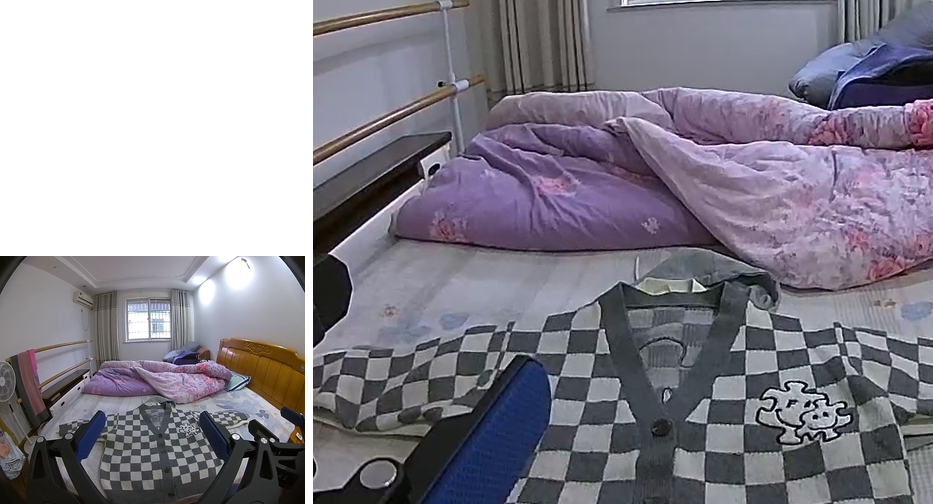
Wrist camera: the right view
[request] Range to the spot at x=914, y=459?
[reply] roughly 53.9 centimetres
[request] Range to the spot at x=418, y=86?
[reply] roughly 277.9 centimetres
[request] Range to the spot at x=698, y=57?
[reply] roughly 312.2 centimetres
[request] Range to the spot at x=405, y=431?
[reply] roughly 66.4 centimetres
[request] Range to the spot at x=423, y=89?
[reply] roughly 281.6 centimetres
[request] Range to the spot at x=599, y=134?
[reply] roughly 137.0 centimetres
